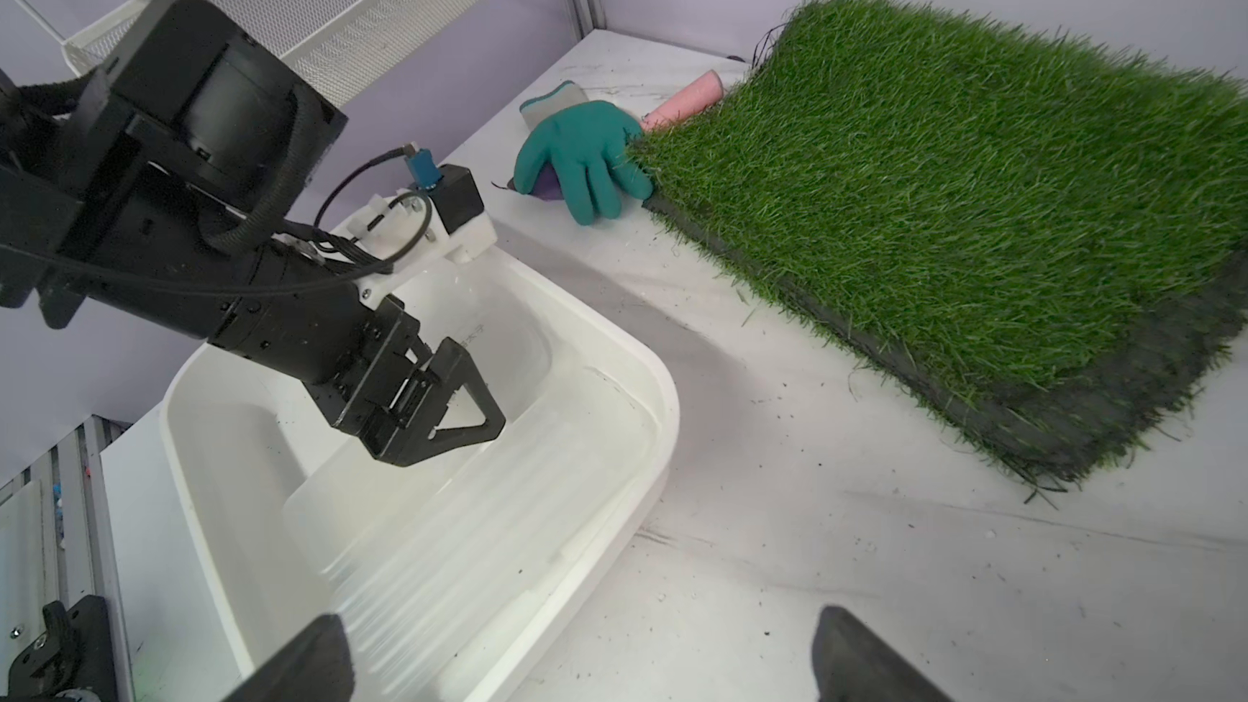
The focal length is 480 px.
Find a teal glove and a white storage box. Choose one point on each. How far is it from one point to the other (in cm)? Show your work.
Teal glove: pixel (584, 135), depth ≈ 46.1 cm
White storage box: pixel (454, 552), depth ≈ 30.7 cm
Gap across the image ≈ 32.5 cm
Depth gap = 46.1 − 30.7 = 15.4 cm
Distance = √(gap across the image² + depth gap²) = √(32.5² + 15.4²) = 36.0 cm
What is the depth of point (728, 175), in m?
0.385
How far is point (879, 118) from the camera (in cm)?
35.9
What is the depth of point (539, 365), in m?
0.347
